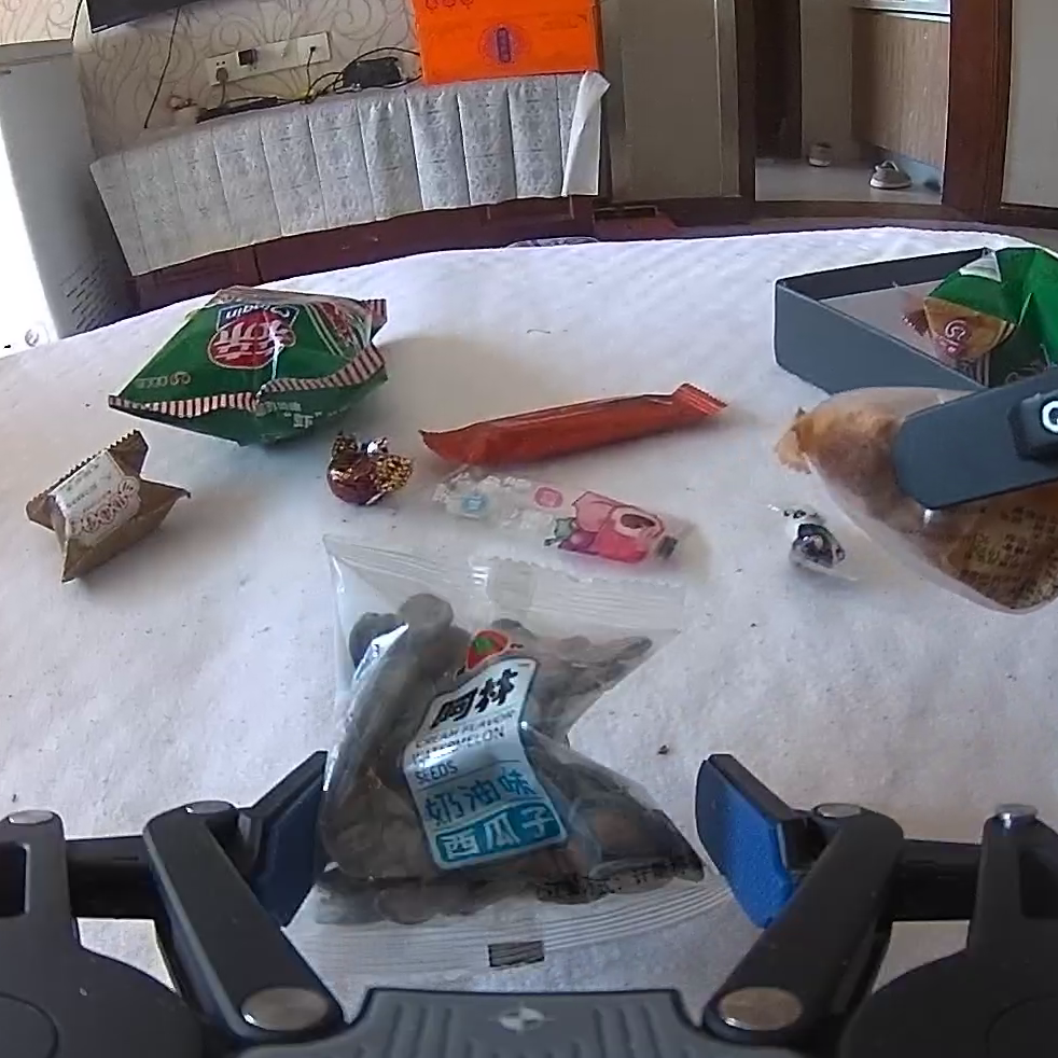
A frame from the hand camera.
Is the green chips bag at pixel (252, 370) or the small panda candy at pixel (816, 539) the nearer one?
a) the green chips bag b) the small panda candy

b

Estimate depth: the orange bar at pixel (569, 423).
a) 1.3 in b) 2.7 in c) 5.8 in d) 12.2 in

d

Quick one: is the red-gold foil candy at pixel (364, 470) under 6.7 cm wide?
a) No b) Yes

b

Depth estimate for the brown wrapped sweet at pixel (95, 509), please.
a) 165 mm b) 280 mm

b

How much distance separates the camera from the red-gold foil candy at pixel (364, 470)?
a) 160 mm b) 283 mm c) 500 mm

b

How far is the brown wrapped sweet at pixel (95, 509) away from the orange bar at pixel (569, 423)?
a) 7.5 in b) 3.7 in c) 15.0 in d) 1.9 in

a

